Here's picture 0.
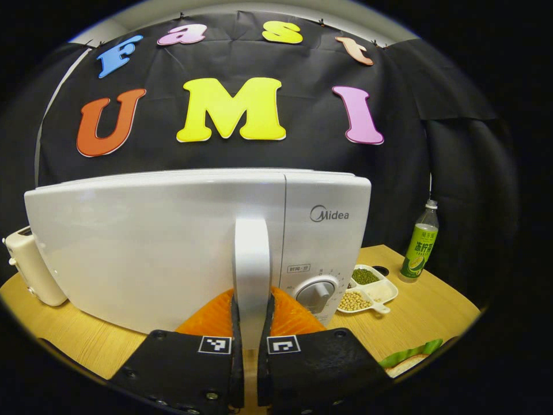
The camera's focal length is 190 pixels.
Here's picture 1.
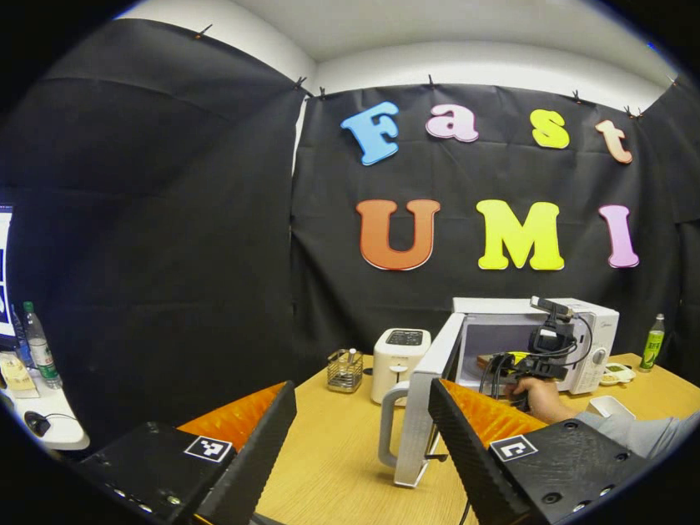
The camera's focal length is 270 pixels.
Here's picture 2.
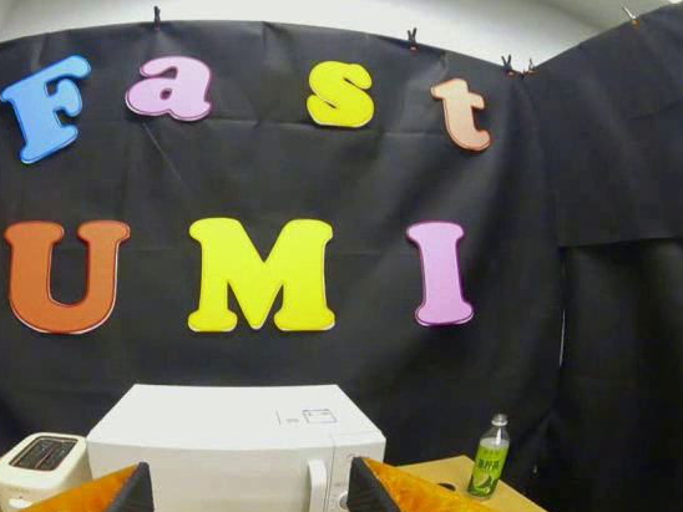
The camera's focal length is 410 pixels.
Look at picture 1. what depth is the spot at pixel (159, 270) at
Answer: 59.0 centimetres
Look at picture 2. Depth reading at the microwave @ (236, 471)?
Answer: 41.1 centimetres
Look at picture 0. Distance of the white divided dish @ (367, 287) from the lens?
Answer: 29.1 centimetres
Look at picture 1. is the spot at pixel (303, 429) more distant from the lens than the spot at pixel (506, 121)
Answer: no
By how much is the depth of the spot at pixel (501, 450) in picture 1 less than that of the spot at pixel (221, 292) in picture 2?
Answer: 79.7 centimetres
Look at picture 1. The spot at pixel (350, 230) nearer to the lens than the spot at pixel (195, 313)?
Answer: no
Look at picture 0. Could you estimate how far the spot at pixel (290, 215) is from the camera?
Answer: 12.0 centimetres
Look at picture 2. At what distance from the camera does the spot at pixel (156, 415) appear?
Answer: 48.4 centimetres
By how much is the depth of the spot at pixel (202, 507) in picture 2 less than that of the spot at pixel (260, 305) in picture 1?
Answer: 48.6 centimetres
